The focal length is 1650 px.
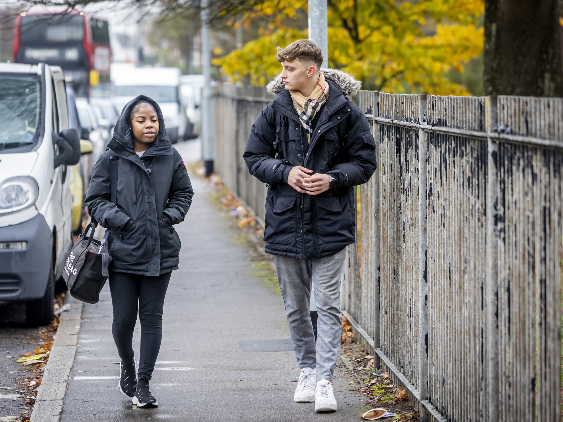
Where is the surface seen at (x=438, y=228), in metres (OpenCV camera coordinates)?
(0.77, 0.09, 8.13)

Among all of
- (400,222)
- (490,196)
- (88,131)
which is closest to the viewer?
(490,196)

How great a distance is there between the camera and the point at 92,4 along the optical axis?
20.4 m

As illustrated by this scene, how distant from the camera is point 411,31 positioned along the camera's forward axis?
24620 millimetres

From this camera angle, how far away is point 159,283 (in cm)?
926

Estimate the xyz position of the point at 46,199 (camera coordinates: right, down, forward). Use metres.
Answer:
(-1.90, -0.09, 13.34)

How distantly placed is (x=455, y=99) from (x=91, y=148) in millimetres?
11667

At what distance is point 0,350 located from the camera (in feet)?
40.3

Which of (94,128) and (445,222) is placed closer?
(445,222)

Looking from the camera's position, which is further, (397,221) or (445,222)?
(397,221)

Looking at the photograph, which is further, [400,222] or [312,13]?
[312,13]

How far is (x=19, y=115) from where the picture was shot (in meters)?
14.5

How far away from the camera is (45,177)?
43.8 ft

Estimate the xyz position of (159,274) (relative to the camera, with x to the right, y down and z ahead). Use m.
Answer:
(-0.67, 0.35, 9.07)

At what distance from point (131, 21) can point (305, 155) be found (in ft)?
63.2

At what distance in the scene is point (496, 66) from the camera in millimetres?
19249

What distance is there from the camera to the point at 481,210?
6.99 metres

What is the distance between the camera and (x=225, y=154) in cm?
3256

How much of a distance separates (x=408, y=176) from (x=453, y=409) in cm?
171

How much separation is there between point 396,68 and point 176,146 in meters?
41.8

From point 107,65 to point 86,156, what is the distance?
36167 millimetres

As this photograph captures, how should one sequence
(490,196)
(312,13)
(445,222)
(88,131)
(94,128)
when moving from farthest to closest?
(94,128) > (88,131) > (312,13) > (445,222) > (490,196)

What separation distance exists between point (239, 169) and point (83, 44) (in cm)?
3086
